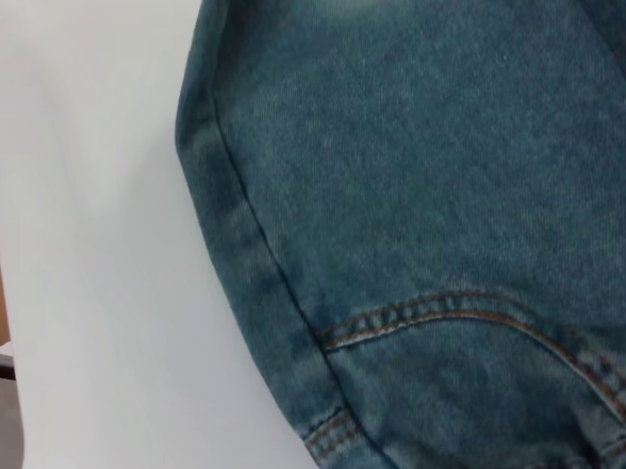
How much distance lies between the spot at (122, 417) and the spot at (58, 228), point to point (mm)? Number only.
96
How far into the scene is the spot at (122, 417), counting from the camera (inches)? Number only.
10.6
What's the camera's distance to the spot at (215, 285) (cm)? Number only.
27.5
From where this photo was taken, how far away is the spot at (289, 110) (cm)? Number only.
28.5
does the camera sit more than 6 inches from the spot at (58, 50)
Yes.
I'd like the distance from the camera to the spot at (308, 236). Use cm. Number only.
26.5
